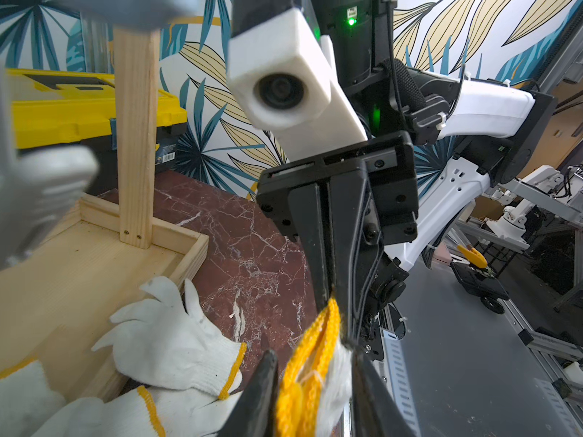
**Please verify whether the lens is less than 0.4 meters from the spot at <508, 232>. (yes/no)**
no

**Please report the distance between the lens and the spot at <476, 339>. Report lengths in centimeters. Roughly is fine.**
It's roughly 54 centimeters from the lens.

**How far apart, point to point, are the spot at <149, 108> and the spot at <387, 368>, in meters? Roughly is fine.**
My estimate is 0.54 meters.

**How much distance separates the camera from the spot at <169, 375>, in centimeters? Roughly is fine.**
Somewhere near 31 centimeters.

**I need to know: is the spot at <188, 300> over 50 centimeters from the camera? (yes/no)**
no

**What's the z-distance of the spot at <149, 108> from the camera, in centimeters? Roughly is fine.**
That's 34 centimeters.

